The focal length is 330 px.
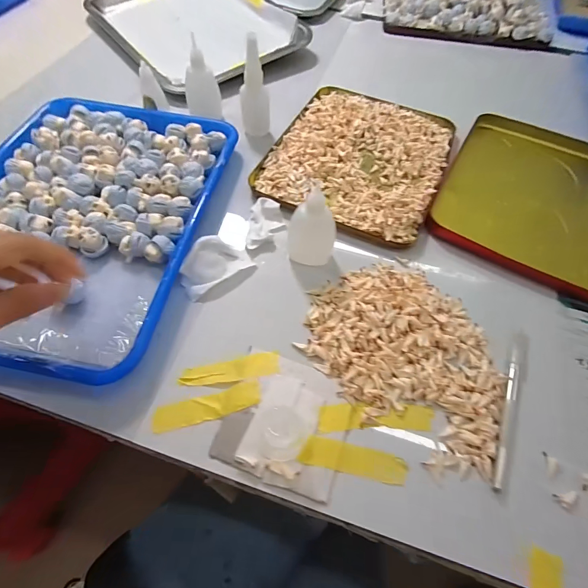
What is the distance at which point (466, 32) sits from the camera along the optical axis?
593 mm

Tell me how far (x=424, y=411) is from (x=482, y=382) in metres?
0.057

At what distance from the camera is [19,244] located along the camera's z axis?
0.654 ft

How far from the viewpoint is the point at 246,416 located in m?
0.259

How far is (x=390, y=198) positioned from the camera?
362mm

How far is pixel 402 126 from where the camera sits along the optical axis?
1.422 ft

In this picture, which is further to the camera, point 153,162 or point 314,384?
point 153,162

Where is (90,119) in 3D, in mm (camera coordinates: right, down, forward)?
(-247, -212, 403)

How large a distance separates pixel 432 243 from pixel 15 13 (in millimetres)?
797

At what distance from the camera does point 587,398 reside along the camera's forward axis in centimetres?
28.1

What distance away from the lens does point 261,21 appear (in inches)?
22.72

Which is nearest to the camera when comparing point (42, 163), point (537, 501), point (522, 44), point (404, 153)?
point (537, 501)

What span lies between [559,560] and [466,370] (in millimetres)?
133

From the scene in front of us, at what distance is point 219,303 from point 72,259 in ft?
0.410

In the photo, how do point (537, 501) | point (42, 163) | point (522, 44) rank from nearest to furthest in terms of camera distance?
point (537, 501)
point (42, 163)
point (522, 44)

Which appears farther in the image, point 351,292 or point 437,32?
point 437,32

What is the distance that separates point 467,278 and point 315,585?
13.56 inches

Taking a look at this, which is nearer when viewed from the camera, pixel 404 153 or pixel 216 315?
pixel 216 315

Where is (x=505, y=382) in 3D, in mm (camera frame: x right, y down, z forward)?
(177, 74, 278)

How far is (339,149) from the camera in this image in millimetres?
418

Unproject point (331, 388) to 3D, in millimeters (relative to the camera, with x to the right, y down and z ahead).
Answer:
(31, 78, 274)

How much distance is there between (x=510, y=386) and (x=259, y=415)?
0.683 ft

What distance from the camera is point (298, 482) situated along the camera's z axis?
23.8cm
